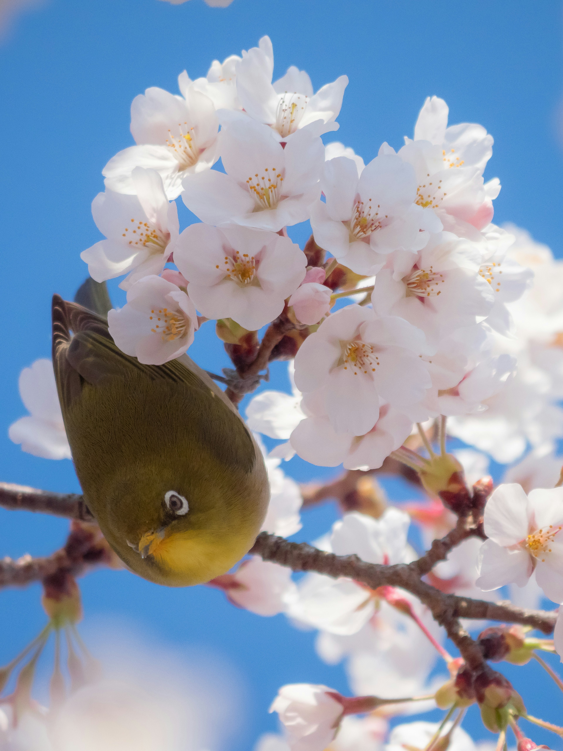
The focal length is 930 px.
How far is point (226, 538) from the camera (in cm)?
25.2
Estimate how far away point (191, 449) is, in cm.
25.9
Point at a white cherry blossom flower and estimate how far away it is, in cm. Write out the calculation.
Location: (258, 179)
Edges: (183, 200), (323, 160)
Apparent size = sqrt((323 - 183)^2 + (200 - 160)^2) = 146 px
True size: about 3.4 cm
Distance from the camera = focal length * true size / apparent size = 930 * 3.4 / 146 = 21.7 cm
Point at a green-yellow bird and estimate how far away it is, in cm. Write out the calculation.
Location: (156, 455)
Edges: (55, 295), (228, 568)
Apparent size = sqrt((228 - 55)^2 + (568 - 295)^2) = 323 px
True size: about 9.2 cm
Distance from the camera = focal length * true size / apparent size = 930 * 9.2 / 323 = 26.5 cm
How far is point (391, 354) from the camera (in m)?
0.21
